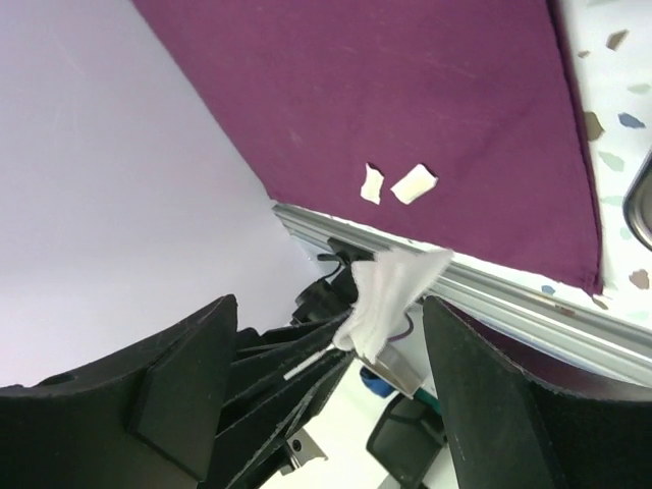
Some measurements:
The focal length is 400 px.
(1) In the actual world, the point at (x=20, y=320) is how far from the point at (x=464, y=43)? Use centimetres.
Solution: around 73.1 cm
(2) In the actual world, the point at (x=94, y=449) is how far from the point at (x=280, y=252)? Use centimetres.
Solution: around 81.4 cm
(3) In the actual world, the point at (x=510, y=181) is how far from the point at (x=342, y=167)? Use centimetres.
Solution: around 21.5 cm
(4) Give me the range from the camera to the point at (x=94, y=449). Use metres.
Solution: around 0.060 m
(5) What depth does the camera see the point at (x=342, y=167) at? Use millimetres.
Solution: around 455 mm
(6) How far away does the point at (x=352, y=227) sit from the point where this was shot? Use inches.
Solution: around 23.7 in
